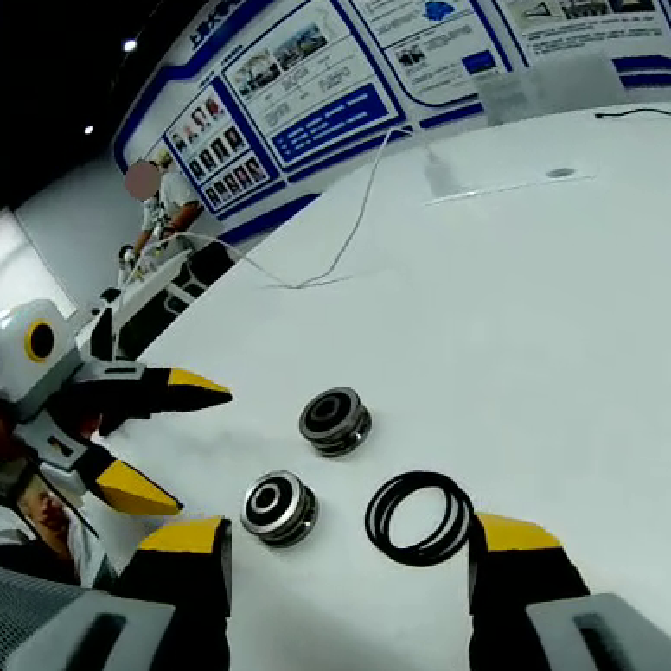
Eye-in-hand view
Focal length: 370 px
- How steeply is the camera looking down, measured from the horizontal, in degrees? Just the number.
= 28
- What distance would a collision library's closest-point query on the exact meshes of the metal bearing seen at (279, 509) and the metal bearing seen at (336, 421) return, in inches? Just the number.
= 1
